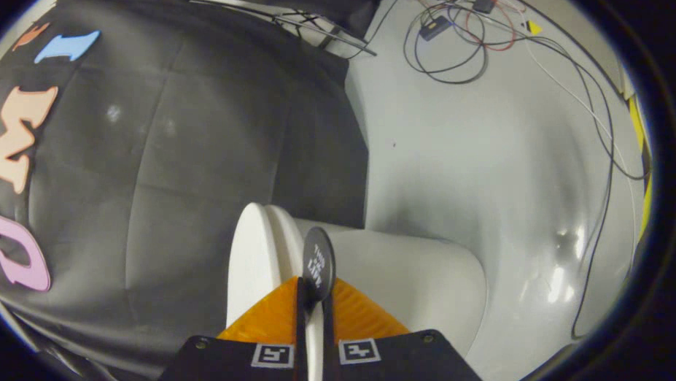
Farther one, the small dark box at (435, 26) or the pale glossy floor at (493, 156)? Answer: the small dark box
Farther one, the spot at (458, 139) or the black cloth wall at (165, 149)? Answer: the black cloth wall at (165, 149)
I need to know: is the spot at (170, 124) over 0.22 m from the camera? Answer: yes
